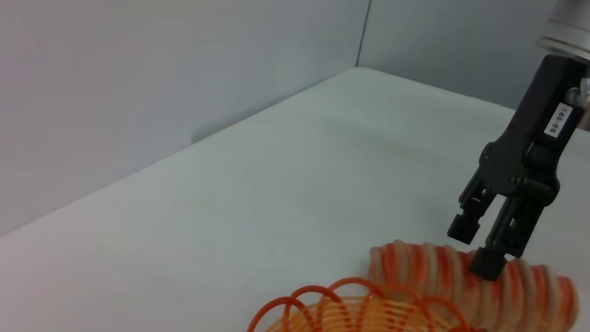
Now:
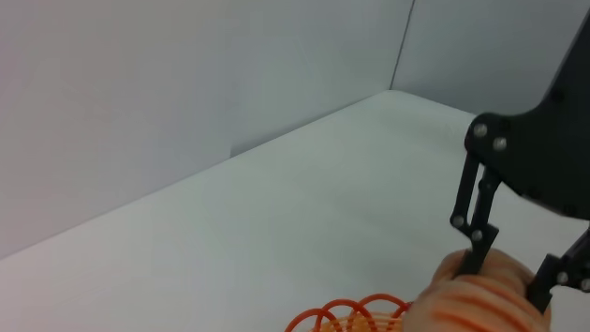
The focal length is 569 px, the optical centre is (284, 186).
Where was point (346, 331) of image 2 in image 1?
[316, 319]
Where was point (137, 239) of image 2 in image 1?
[94, 233]
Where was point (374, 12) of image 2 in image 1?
out of view
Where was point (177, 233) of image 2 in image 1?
[138, 225]
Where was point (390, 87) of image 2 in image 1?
[356, 64]
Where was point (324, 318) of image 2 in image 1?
[293, 306]
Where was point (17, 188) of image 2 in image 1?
out of view
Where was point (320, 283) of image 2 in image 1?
[290, 269]
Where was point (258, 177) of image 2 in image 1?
[223, 162]
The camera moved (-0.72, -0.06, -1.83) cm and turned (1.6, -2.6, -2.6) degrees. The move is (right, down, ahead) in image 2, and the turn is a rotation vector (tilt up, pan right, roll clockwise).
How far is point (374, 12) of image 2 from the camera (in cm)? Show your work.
Same point in image 1: out of view, so can't triangulate
Depth ≈ 74.5 cm
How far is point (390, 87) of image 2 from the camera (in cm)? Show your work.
Same point in image 1: (356, 64)
Lens distortion: small
Without the rotation = (356, 64) rotated by (-1.6, 2.6, 2.6) degrees = (387, 84)
Shift in x = 387 - 390 = -3 px, too small to triangulate
Depth ≈ 90.1 cm
